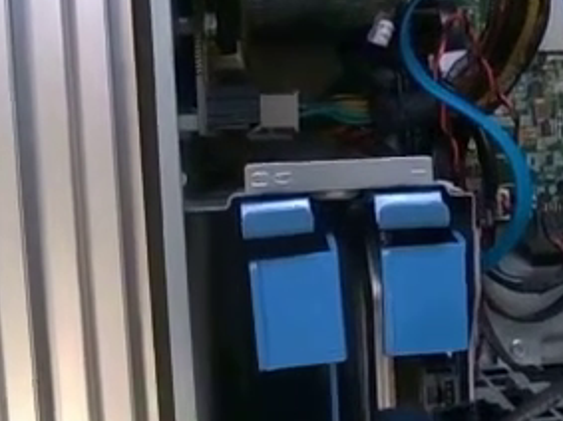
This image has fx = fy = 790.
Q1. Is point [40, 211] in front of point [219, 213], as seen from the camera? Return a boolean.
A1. False

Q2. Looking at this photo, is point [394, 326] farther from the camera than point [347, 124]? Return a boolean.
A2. False

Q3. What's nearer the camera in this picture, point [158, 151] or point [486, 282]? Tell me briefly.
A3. The closer one is point [158, 151].

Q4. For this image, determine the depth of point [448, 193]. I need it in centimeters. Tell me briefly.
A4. It's 18.2 centimetres away.

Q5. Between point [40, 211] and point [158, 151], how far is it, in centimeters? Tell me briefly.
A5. The distance is about 17.6 centimetres.

